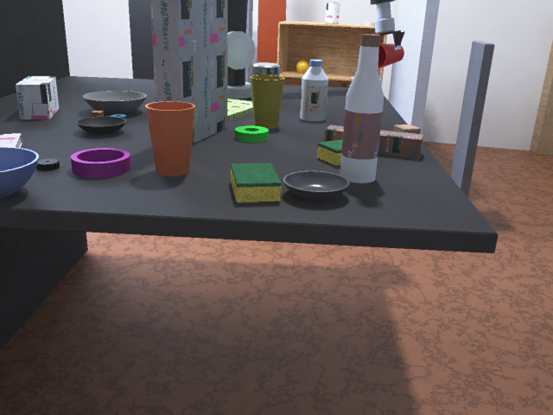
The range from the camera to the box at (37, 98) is 4.0 feet.
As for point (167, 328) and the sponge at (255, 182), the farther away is point (167, 328).
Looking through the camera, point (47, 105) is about 4.0 feet away.
